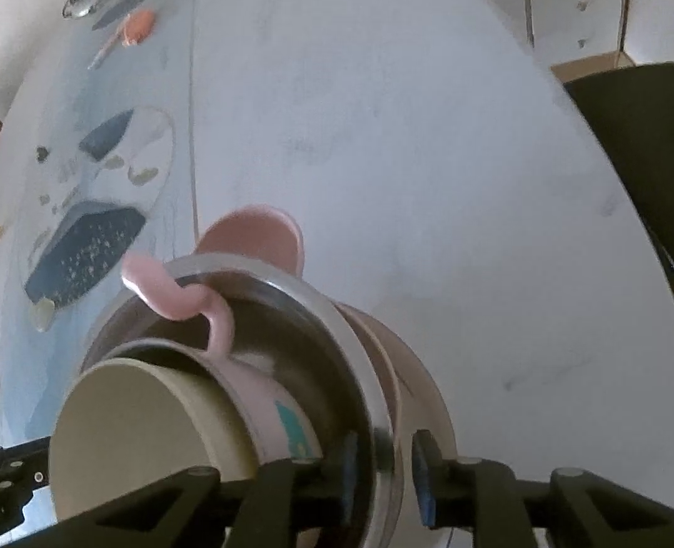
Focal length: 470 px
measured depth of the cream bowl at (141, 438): 162 mm.
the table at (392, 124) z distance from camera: 341 mm.
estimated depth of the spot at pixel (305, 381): 176 mm.
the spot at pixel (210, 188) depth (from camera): 383 mm.
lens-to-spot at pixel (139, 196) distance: 418 mm.
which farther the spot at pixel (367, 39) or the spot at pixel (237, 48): The spot at pixel (237, 48).
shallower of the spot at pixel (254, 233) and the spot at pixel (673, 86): The spot at pixel (254, 233).
